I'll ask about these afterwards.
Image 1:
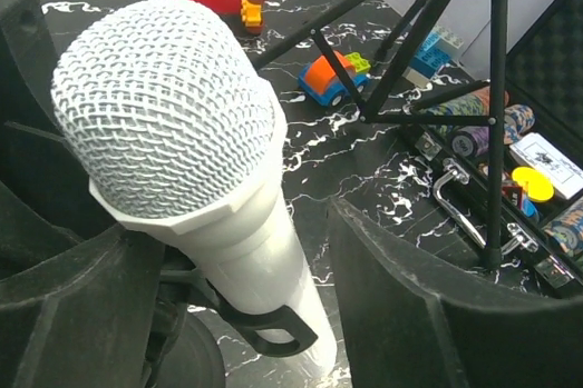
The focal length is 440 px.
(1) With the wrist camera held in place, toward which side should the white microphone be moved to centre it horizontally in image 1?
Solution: right
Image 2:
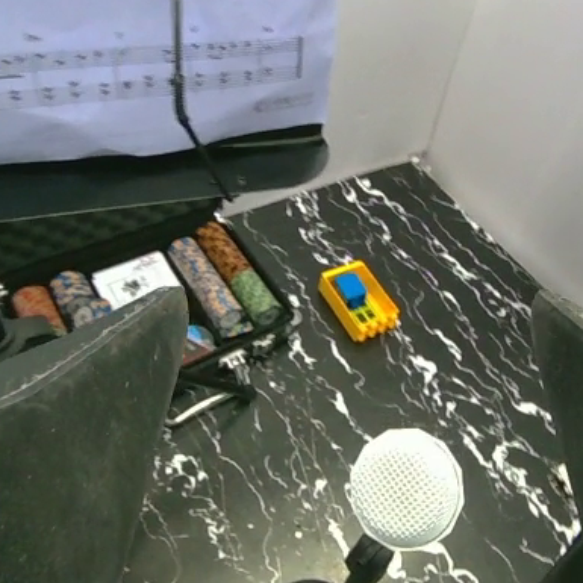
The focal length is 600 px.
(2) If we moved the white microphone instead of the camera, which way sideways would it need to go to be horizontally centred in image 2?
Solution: left
